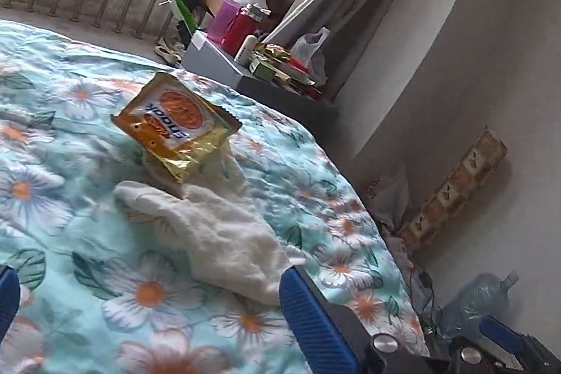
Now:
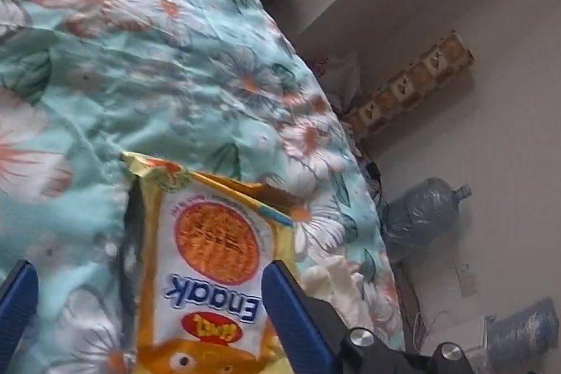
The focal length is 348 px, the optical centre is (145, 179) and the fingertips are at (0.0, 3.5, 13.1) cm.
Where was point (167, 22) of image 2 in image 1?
[256, 156]
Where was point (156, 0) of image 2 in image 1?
[248, 141]
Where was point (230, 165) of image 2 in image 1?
[296, 239]
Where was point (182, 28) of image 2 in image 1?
[265, 159]
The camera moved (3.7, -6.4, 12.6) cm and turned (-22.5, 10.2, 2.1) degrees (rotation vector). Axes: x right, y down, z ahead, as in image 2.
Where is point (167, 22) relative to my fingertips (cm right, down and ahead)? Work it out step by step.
Match in image 1: (256, 156)
Lens distortion: too large to triangulate
Depth ≈ 20.5 cm
Right of the camera ≈ 1.4 cm
Down from the camera ≈ -10.0 cm
From the fingertips = (right, down, depth) - fingertips = (1.4, -10.0, 20.5) - (0.0, 3.5, 13.1) = (1.4, -13.5, 7.4) cm
Is that point where the fingertips would close? no
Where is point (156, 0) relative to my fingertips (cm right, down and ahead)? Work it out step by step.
Match in image 1: (248, 141)
Lens distortion: too large to triangulate
Depth ≈ 21.1 cm
Right of the camera ≈ 0.7 cm
Down from the camera ≈ -12.0 cm
From the fingertips = (right, down, depth) - fingertips = (0.7, -12.0, 21.1) - (0.0, 3.5, 13.1) = (0.7, -15.5, 8.0) cm
Is that point where the fingertips would close? no
